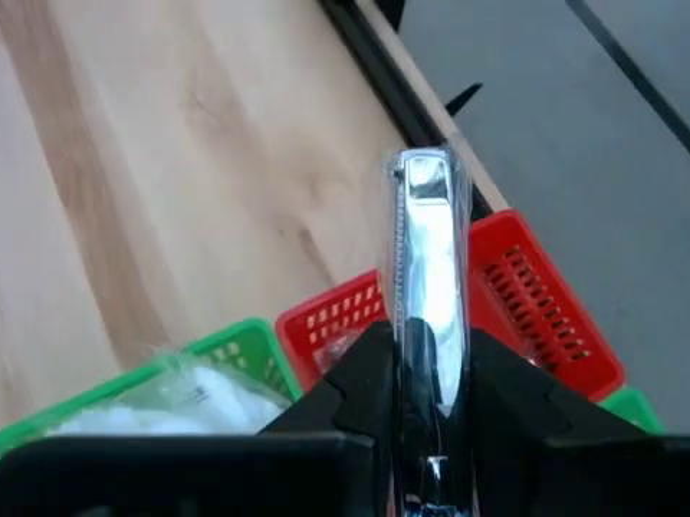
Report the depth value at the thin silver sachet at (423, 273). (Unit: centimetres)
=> That's 8.8 cm.
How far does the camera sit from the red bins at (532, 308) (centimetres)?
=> I'd say 27.6 cm.
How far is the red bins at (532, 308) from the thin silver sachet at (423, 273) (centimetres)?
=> My estimate is 21.4 cm.
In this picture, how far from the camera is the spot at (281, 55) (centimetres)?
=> That's 36.9 cm.
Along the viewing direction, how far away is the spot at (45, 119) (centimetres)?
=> Looks like 32.7 cm.
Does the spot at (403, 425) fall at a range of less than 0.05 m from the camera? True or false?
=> false
